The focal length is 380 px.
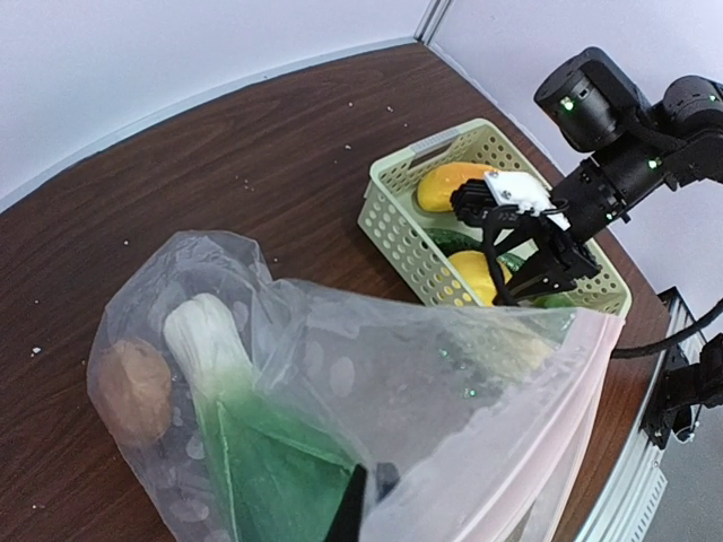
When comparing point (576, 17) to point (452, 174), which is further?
point (576, 17)

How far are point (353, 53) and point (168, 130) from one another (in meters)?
0.33

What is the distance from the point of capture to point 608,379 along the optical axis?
0.43 m

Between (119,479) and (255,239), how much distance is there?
259 mm

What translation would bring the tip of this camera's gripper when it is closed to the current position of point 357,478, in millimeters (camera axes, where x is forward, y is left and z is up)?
(-12, 4, 7)

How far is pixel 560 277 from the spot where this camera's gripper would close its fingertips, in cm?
25.9

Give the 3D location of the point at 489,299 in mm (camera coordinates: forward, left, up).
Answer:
(343, -111, -16)

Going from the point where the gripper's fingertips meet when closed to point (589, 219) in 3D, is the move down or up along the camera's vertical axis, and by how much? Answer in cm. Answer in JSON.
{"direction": "up", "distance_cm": 10.5}

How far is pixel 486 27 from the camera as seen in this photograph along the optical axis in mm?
566

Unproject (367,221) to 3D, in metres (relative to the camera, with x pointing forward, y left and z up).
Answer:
(0.385, 0.003, 0.062)

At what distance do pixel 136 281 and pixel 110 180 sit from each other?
138mm

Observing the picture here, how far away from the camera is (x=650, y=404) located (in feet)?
1.44

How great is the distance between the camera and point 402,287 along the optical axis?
1.290 ft

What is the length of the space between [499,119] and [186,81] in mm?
496

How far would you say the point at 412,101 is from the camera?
53.3 cm

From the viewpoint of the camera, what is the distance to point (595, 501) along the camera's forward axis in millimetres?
357

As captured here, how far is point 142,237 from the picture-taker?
32.8 centimetres

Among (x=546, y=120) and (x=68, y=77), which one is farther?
(x=546, y=120)

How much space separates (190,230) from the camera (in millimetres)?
345

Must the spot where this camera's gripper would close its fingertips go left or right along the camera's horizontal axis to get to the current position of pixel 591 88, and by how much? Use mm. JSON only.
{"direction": "right", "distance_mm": 157}

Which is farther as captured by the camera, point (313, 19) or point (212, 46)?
point (313, 19)

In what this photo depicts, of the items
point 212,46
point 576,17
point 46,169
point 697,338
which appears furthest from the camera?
point 697,338

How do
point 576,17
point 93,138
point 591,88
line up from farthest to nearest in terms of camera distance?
point 576,17
point 93,138
point 591,88

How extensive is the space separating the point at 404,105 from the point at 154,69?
351 mm

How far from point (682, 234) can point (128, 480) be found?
2.765 feet

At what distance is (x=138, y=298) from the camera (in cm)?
28.6

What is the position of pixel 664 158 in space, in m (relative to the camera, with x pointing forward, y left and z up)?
(0.215, -0.220, 0.093)
